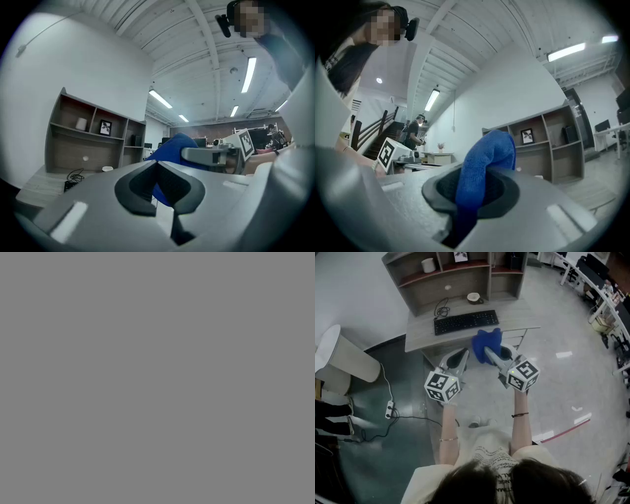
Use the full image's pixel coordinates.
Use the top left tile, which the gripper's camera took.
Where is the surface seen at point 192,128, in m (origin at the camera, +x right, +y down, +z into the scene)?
(2.397, 0.154, 4.583)

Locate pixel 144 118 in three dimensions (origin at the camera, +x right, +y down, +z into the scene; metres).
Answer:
(-0.168, -0.103, 1.004)

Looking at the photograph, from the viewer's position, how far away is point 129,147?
78.6 centimetres

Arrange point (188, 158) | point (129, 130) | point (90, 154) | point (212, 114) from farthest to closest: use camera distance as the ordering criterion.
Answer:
point (212, 114), point (129, 130), point (90, 154), point (188, 158)

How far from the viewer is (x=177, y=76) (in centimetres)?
181.4

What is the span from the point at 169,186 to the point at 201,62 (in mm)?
2254

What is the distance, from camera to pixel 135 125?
869 millimetres

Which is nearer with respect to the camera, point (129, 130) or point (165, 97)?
point (129, 130)

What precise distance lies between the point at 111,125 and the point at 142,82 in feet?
2.54

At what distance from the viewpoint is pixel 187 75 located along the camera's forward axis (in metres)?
1.73

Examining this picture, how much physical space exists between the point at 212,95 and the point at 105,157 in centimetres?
332.1

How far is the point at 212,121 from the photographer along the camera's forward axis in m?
4.01

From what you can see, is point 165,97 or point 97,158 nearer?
point 97,158

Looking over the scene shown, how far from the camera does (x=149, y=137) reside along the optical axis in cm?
388.4

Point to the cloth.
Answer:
[172, 150]

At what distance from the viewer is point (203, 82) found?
1.79m

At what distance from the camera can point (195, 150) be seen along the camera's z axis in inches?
5.40

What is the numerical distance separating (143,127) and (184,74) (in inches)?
74.29
